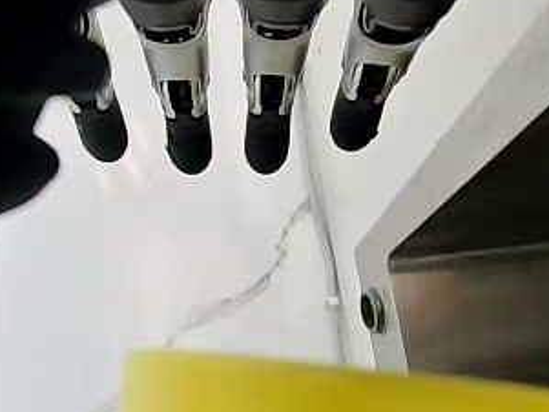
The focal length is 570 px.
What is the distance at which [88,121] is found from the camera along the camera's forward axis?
0.153 m

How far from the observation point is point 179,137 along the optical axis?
0.543 feet

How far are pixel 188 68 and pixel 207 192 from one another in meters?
0.390

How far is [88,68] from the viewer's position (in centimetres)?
6.9

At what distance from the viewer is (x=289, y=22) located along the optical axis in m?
0.110

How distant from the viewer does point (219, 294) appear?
0.506 metres

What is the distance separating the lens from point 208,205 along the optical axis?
0.527 meters

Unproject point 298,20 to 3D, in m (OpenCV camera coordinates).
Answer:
(0.004, -0.033, 0.109)

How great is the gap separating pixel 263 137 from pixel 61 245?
39.6cm

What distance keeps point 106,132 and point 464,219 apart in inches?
7.74

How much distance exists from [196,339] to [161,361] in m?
0.359

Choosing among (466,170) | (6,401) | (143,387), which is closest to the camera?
(143,387)

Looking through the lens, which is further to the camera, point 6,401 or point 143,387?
point 6,401

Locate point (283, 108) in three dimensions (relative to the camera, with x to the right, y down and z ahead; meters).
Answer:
(0.002, -0.026, 0.157)

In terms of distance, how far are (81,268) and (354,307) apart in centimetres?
24.6

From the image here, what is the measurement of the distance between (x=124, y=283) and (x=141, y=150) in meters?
0.126

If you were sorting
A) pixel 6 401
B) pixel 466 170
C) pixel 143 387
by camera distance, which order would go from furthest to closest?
pixel 6 401
pixel 466 170
pixel 143 387

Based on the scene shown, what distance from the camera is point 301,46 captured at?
0.141 m

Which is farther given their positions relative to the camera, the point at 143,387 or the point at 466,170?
the point at 466,170

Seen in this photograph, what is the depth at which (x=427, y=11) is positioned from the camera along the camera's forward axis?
10.1 cm

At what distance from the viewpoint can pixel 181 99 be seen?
0.152 m

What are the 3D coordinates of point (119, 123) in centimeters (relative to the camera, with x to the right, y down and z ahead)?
(-4.5, -2.4, 16.6)

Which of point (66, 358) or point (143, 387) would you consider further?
point (66, 358)
